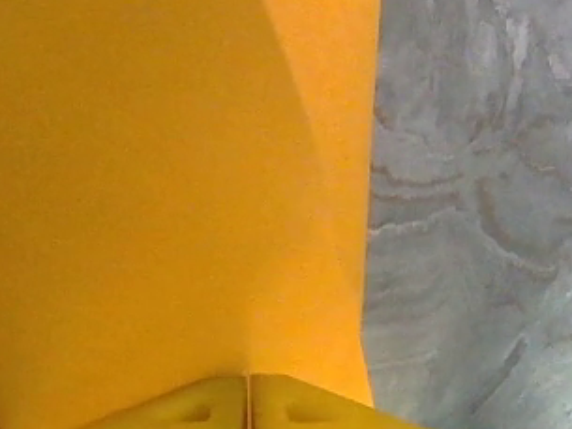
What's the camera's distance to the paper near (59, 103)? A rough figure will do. 0.06 m.
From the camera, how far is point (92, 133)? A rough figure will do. 0.07 m.
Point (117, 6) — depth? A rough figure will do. 0.06 m.
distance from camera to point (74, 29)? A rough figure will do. 0.06 m.
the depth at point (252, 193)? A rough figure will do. 0.08 m.
